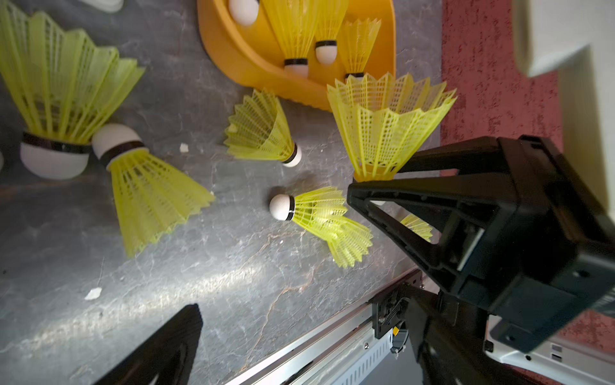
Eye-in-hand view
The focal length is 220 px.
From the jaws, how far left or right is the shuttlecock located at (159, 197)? left by 9.0 cm
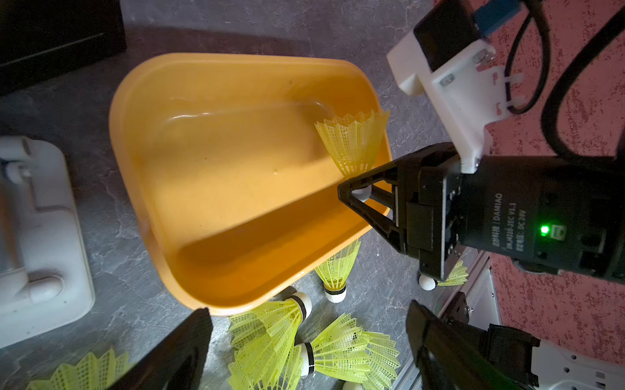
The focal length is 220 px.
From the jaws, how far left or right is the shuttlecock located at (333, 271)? right by 2.5 cm
